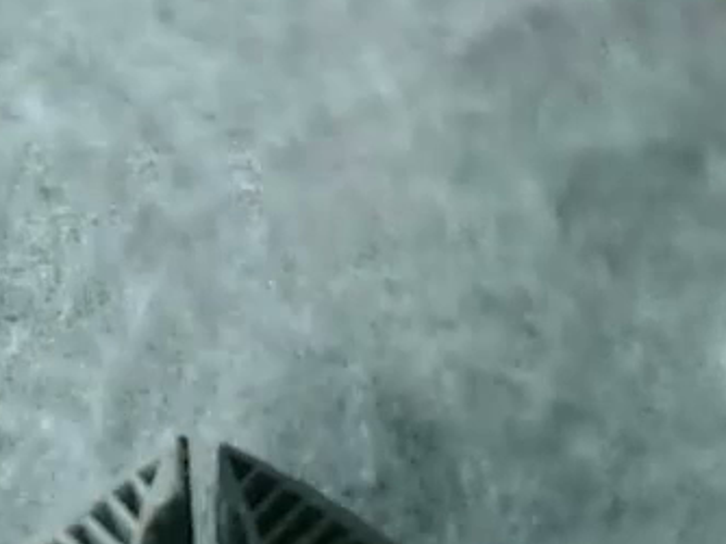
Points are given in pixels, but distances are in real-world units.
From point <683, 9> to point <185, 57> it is 95 mm.
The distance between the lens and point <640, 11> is 195 mm.
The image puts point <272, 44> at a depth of 195 mm.
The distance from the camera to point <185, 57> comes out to 195 mm.
